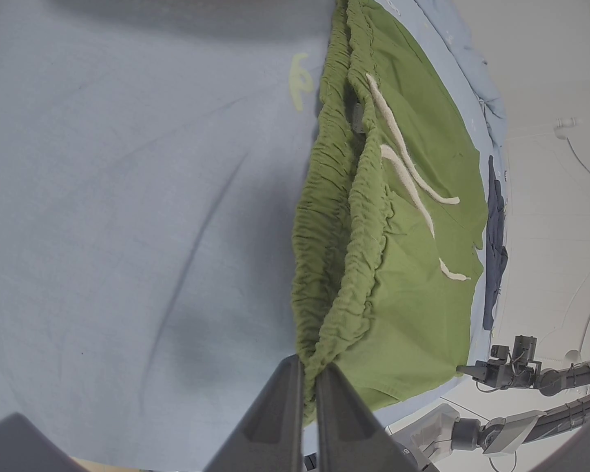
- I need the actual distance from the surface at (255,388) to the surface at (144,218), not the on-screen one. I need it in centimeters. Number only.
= 11.6
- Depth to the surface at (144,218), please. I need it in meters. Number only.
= 0.087
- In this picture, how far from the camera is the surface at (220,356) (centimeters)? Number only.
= 10.3
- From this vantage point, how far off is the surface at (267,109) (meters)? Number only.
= 0.121
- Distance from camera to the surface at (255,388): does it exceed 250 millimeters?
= No
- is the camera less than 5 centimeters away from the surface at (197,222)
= No
